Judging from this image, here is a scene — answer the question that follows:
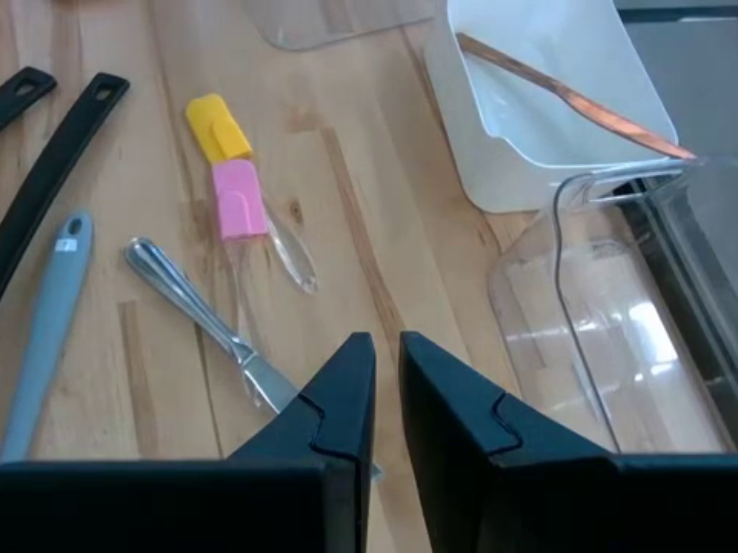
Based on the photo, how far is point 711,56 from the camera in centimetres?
204.7

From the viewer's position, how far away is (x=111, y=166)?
337 millimetres

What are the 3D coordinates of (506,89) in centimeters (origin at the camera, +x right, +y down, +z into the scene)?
(12.0, -16.4, 44.3)

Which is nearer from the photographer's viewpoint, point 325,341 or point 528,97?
point 325,341

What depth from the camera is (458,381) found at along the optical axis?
0.08 meters

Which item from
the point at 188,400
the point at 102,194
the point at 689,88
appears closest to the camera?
the point at 188,400

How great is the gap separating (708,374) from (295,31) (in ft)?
1.41

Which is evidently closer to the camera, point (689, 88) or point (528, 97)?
point (528, 97)

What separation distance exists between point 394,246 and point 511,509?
0.32m

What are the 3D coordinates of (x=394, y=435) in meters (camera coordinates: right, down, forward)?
(0.016, 0.102, 0.322)

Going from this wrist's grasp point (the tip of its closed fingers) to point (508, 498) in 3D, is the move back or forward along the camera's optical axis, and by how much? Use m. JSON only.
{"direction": "back", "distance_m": 0.053}

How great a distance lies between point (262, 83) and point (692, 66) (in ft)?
7.19

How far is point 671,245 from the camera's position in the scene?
0.41 m

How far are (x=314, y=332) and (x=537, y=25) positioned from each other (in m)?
0.35

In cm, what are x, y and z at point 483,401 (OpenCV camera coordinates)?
(1.7, 1.8, 7.5)

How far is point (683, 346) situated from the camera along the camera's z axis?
40.2 centimetres

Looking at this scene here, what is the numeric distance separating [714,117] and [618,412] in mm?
2016

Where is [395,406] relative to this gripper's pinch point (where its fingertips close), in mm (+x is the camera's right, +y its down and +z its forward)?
(12, 67, 219)

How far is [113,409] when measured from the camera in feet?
0.94

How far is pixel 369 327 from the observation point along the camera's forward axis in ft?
1.13

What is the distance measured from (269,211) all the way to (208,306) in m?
0.08

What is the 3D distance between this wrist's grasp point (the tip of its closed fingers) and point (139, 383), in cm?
23.8

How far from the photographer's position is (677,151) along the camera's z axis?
0.35m

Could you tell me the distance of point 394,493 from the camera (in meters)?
0.31

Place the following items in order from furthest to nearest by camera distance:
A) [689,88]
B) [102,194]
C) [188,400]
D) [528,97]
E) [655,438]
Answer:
[689,88] → [528,97] → [655,438] → [102,194] → [188,400]

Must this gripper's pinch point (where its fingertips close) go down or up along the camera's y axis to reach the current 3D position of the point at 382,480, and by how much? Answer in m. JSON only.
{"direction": "down", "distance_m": 0.108}

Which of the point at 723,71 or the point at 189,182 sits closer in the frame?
the point at 189,182
